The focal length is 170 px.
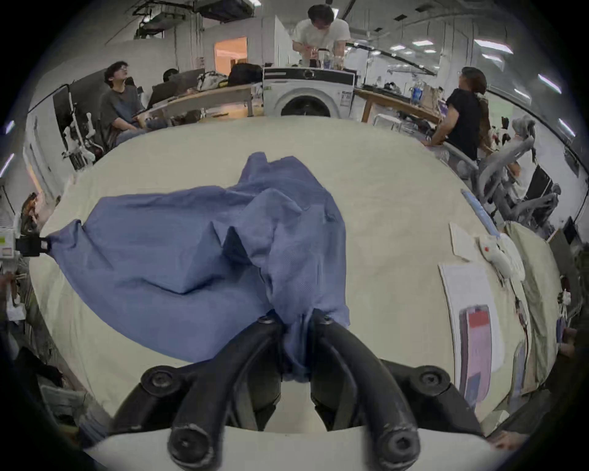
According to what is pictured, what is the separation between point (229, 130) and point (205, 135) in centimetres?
10.1

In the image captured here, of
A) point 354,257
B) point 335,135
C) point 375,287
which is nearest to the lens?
point 375,287

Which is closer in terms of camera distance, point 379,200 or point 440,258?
point 440,258

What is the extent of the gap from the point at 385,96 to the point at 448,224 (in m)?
1.050

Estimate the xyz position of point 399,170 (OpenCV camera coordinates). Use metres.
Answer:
(0.290, -0.178, 0.403)

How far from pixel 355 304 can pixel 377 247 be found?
3.73 inches

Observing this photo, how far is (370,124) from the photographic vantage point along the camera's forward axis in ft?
2.540

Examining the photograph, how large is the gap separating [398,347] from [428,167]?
1.958ft

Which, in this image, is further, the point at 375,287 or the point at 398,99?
the point at 398,99

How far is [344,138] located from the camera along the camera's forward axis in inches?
20.96

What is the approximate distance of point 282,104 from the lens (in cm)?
95.2

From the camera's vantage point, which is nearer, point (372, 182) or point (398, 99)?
point (372, 182)

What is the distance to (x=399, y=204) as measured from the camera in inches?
11.87

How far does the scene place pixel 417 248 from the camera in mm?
234

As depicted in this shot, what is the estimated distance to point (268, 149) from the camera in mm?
432

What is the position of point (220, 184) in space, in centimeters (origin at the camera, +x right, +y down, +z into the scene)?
(-14.7, -10.2, 31.6)

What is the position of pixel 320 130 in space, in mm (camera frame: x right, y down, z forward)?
(97, -399, 580)

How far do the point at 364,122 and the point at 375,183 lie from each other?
40.53 inches

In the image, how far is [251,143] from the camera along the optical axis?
462 millimetres

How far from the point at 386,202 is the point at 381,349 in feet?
0.846

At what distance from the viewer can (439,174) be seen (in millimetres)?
449

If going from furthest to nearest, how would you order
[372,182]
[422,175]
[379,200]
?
[422,175], [372,182], [379,200]

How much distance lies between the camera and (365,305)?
180 millimetres
